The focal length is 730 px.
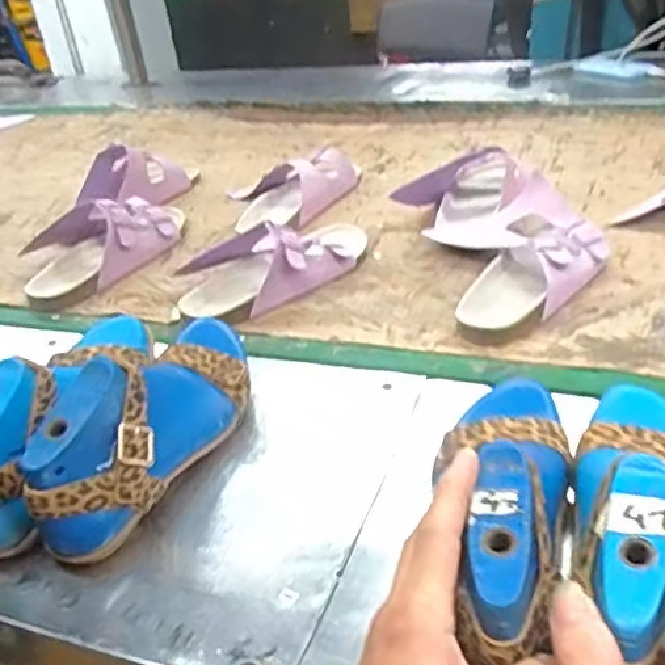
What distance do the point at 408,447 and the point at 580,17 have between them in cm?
129.2

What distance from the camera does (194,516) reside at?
20.71 inches

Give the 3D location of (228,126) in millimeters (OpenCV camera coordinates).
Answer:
(-181, -361, 1285)

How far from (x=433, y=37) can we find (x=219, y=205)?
130.3 cm

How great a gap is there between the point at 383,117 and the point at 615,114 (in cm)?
37.1

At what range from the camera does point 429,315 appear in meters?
0.709

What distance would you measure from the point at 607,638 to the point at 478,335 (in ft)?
1.290

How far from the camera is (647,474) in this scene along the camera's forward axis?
0.341 m

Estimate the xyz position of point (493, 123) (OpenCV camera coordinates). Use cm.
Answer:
(25.5, -33.0, 115.1)

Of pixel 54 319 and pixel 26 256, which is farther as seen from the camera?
pixel 26 256

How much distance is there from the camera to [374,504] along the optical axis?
1.649 ft

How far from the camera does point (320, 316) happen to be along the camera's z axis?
0.732 m

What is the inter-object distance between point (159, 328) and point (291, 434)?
0.241 metres

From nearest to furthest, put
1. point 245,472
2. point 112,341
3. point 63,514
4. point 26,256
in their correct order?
point 63,514, point 245,472, point 112,341, point 26,256

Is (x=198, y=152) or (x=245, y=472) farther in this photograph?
(x=198, y=152)

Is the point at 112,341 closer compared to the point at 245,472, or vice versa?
the point at 245,472

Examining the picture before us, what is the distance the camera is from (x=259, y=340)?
0.700 m

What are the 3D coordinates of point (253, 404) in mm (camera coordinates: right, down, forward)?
(-65, 59, 601)

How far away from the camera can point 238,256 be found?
2.615ft

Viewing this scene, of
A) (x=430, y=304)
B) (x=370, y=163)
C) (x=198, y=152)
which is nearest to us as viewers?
(x=430, y=304)

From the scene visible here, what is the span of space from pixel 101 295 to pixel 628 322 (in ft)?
1.799

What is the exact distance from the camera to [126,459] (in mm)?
488

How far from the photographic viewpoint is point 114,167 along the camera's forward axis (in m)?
0.987
